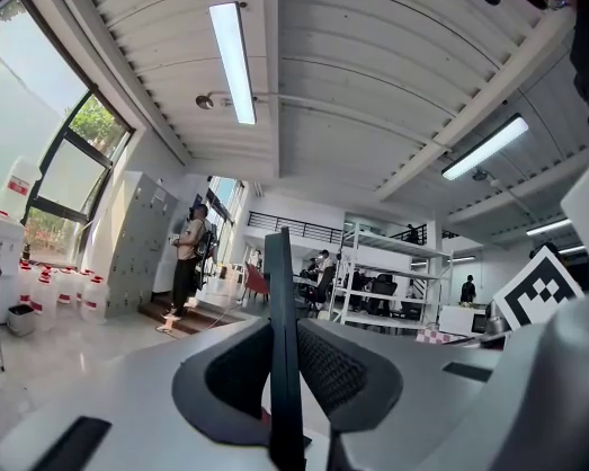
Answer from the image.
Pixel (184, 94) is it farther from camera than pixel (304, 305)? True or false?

False

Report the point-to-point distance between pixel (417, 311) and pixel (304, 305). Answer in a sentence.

distance from pixel (417, 311) to pixel (304, 305) is roughly 2.50 metres

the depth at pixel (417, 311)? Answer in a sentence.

Measured from the camera, pixel (417, 311) is 3.06 metres away.

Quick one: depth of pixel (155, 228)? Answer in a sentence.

In camera coordinates, pixel (155, 228) has a depth of 2.01 metres.

